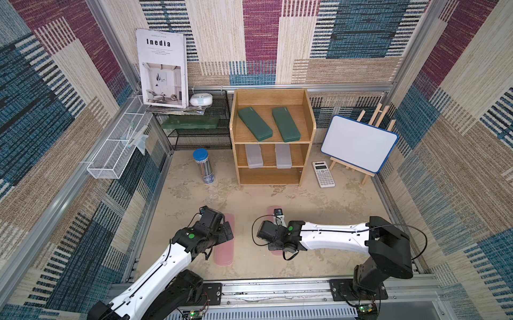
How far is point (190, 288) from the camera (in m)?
0.626
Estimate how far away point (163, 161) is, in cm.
122.5
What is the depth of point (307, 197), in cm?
101.3
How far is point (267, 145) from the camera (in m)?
0.984
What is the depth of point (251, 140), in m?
0.815
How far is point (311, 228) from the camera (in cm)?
56.5
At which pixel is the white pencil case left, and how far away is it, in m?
(254, 156), 0.933 m
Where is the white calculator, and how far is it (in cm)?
(323, 175), 107.6 cm
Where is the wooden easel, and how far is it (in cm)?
(334, 160), 106.5 cm
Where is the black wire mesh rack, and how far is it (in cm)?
(181, 139), 120.8 cm
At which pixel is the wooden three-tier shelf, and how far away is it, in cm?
(275, 129), 85.8 cm
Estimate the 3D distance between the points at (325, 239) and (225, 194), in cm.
61.5
